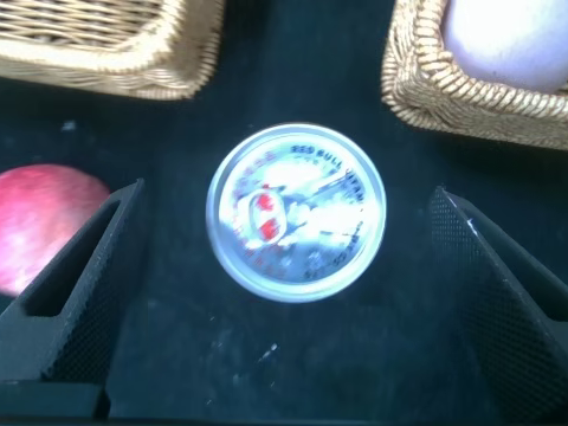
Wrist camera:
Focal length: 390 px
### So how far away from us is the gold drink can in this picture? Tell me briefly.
Its depth is about 13.0 cm.

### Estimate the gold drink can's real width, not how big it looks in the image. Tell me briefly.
It's about 6.0 cm across.

